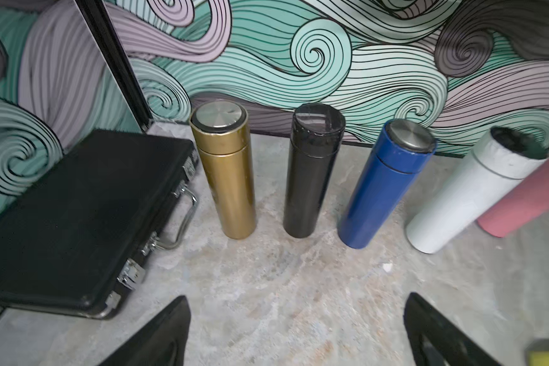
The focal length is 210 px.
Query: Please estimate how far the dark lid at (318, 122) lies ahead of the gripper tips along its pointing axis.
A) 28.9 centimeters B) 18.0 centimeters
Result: B) 18.0 centimeters
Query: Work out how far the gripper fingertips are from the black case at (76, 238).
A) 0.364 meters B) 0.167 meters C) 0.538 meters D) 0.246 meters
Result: A) 0.364 meters
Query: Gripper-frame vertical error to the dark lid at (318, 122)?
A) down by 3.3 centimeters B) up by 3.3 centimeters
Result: B) up by 3.3 centimeters
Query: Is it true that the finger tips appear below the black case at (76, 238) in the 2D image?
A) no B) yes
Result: B) yes
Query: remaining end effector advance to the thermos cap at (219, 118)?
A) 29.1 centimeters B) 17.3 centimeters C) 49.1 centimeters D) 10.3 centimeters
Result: B) 17.3 centimeters
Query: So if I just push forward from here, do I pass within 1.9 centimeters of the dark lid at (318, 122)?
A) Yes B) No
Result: B) No
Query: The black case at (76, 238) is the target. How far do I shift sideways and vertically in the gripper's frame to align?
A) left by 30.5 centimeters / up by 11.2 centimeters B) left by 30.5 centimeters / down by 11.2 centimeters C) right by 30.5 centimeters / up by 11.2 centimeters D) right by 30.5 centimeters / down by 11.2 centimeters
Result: B) left by 30.5 centimeters / down by 11.2 centimeters
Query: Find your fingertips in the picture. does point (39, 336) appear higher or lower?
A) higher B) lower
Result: B) lower
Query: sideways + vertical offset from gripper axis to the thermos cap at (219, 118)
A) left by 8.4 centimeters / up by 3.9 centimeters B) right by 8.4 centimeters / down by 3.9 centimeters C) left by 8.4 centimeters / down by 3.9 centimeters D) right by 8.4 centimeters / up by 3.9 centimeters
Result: A) left by 8.4 centimeters / up by 3.9 centimeters
